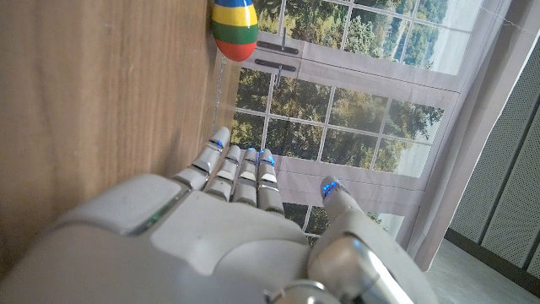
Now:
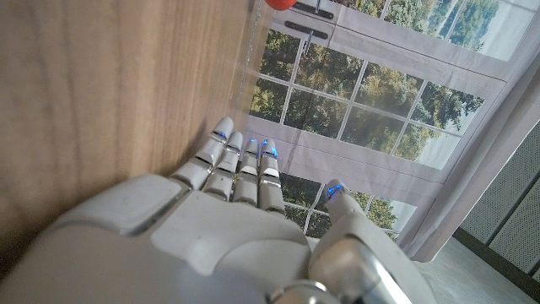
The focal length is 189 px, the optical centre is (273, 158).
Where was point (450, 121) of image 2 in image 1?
[418, 132]
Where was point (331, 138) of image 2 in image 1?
[311, 161]
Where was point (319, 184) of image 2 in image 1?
[306, 207]
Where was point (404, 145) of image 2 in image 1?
[381, 159]
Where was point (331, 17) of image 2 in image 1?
[296, 52]
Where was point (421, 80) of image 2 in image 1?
[386, 98]
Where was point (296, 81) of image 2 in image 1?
[272, 111]
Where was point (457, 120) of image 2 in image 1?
[425, 130]
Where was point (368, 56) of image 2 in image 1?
[334, 82]
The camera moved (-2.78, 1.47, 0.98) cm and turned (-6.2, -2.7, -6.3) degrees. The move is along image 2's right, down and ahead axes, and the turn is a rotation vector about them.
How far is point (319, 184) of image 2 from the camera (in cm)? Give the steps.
In image 1: (306, 207)
Lens distortion: small
Without the rotation = (306, 207) rotated by (6.2, 2.7, 6.3) degrees = (310, 190)
Shift in x = 310 - 319 = -9 px, too small to triangulate
Depth ≈ 67.8 cm
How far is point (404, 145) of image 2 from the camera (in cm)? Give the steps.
In image 1: (381, 159)
Lens distortion: small
Without the rotation = (381, 159) rotated by (6.2, 2.7, 6.3) degrees = (394, 151)
Shift in x = 394 - 404 = -10 px
Pixels from centre = 394 - 273 = 121 px
Depth = (focal length × move right - pixels from centre × move ahead) / shift = (189 × (-2.78) - 121 × 0.98) / (-10) = (-525.42 - 118.58) / (-10) = -644 / (-10) = 64.4 cm
